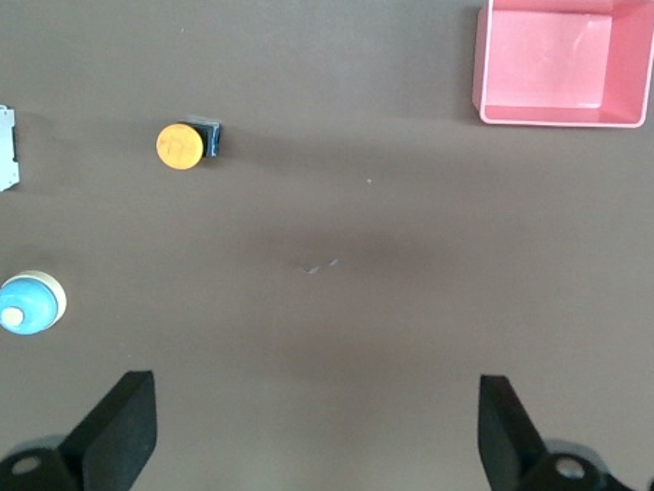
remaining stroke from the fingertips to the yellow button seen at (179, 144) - 12 inches
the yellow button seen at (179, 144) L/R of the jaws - left
